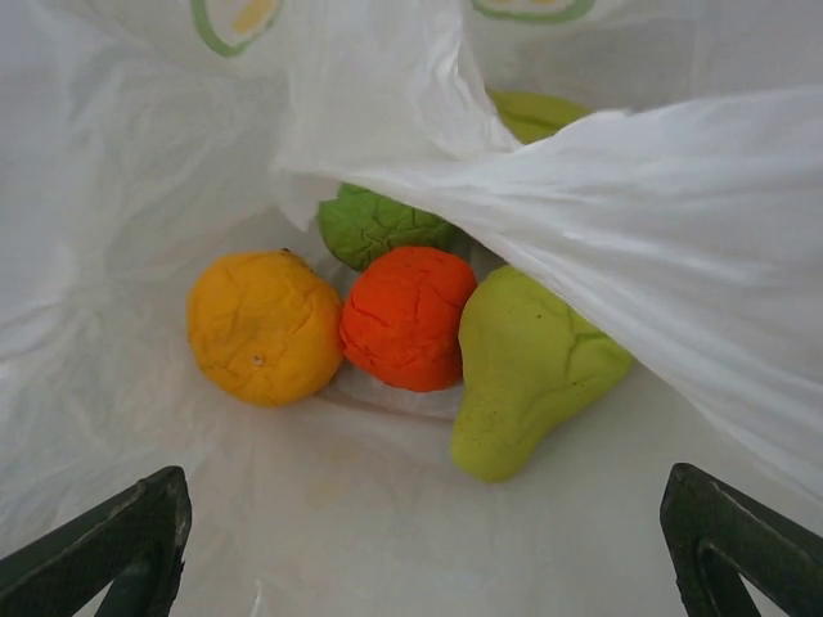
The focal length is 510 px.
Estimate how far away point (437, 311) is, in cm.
20.3
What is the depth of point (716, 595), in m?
0.079
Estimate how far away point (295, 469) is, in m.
0.230
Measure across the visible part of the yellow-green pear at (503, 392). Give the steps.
True size ~ 6.9 cm
Endpoints: (453, 457), (570, 307)
Apparent size = sqrt((570 - 453)**2 + (457 - 307)**2) = 190 px
